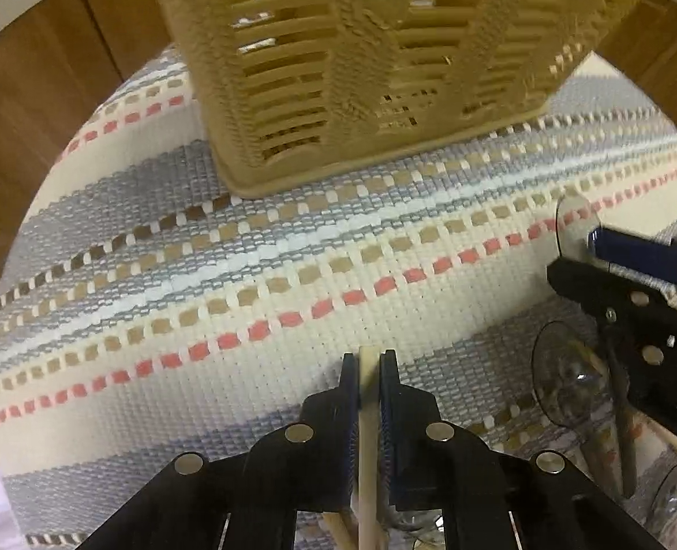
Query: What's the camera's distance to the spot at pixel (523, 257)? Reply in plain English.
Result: 13.6 cm, roughly.
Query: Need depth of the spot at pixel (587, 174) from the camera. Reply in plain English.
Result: I'd say 15.1 cm.
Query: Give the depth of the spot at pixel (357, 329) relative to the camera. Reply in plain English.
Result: Depth: 12.5 cm.
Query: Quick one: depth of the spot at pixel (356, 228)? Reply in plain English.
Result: I'd say 13.5 cm.
